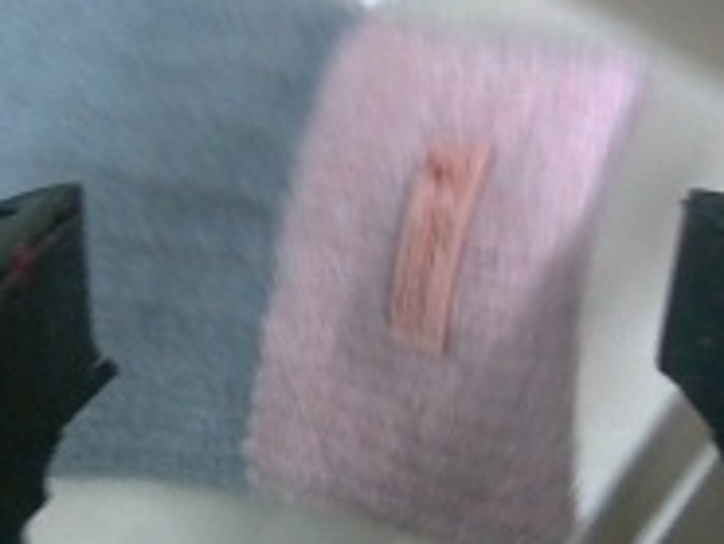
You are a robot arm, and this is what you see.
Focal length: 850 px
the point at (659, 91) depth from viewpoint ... 0.172m
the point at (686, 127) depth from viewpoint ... 0.172m
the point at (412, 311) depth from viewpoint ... 0.159m
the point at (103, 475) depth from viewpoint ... 0.170m
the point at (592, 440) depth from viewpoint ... 0.168m
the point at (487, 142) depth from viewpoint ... 0.160m
